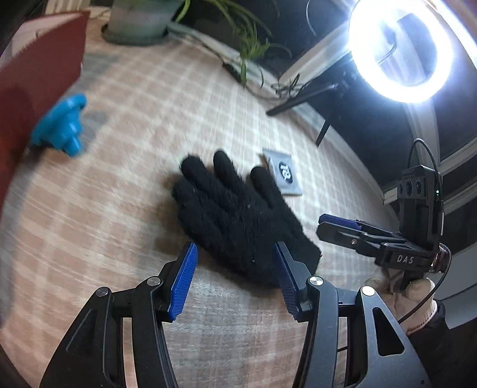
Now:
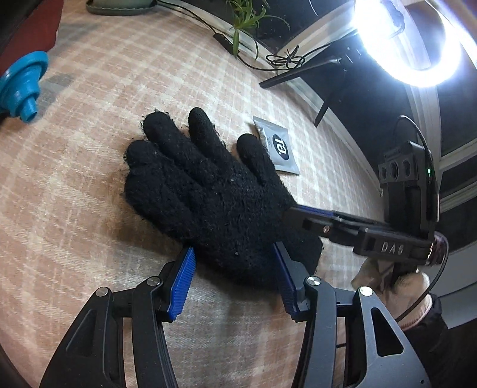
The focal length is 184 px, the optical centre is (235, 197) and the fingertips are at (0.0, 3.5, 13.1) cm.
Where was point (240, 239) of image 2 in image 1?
[255, 250]
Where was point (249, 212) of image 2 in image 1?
[262, 229]
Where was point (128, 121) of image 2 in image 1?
[165, 160]
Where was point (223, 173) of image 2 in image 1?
[241, 201]
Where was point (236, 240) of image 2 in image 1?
[253, 250]
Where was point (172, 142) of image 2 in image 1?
[203, 180]
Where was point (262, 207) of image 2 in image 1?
[271, 225]
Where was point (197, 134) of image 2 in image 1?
[221, 173]
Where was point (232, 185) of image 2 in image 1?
[249, 210]
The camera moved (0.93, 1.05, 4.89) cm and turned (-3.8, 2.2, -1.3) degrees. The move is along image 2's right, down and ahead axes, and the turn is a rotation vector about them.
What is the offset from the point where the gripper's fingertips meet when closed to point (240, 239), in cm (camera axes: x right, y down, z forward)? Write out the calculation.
Same point in image 1: (255, 250)
Lens distortion: small
Without the rotation = (255, 250) rotated by (3.8, -2.2, 1.3) degrees = (247, 237)
Shift in x = 247 - 240 = 7 px, too small to triangulate
Depth by eye ≈ 13.3 cm
Right of the camera = (x - centre x) · depth / focal length = (240 - 235) · 13.3 / 184 = 0.4 cm
Down from the camera = (y - centre y) · depth / focal length = (239 - 197) · 13.3 / 184 = 3.0 cm
From the fingertips = (right, down, depth) - fingertips = (0.4, 3.0, 13.3) - (0.0, 3.5, 13.1) = (0.4, -0.5, 0.2) cm
Would closing now pinch that exact spot? yes
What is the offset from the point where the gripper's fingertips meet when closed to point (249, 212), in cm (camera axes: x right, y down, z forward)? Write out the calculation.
Same point in image 1: (262, 229)
Lens distortion: small
Without the rotation = (262, 229) rotated by (3.8, -2.2, 1.3) degrees = (254, 217)
Shift in x = 254 - 249 = 5 px, too small to triangulate
Depth by eye ≈ 14.8 cm
Right of the camera = (x - centre x) · depth / focal length = (249 - 235) · 14.8 / 184 = 1.1 cm
Down from the camera = (y - centre y) · depth / focal length = (212 - 197) · 14.8 / 184 = 1.2 cm
From the fingertips = (right, down, depth) - fingertips = (1.1, 1.2, 14.8) - (0.0, 3.5, 13.1) = (1.1, -2.3, 1.7) cm
Would closing now pinch that exact spot? no
